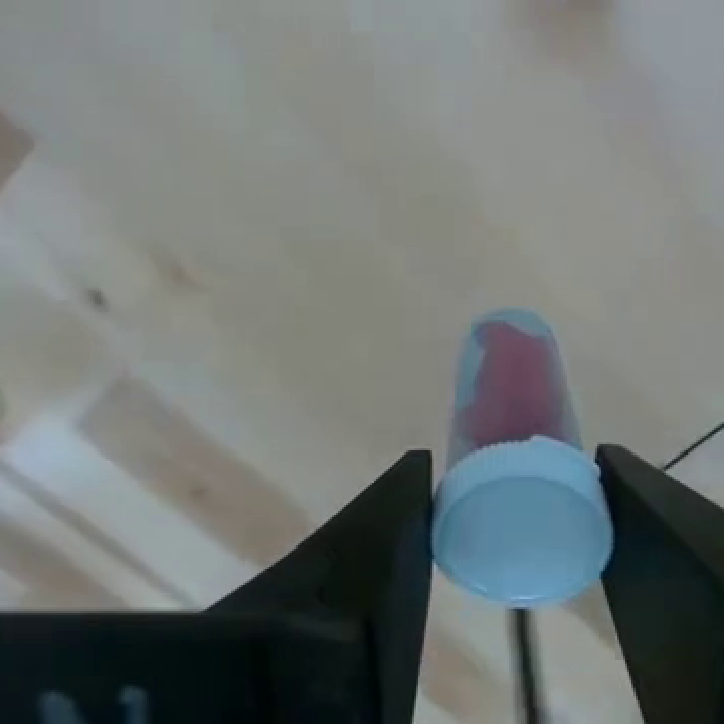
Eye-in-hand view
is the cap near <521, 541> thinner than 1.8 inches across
Yep.

